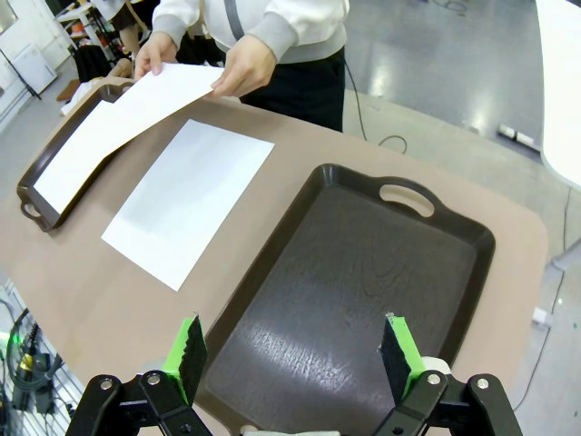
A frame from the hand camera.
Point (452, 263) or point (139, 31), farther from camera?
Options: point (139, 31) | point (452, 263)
point (139, 31)
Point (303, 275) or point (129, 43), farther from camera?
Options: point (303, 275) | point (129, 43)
point (129, 43)
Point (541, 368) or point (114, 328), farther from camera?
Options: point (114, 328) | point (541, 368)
point (541, 368)
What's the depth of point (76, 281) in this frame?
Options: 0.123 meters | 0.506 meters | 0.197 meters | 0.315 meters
0.506 meters
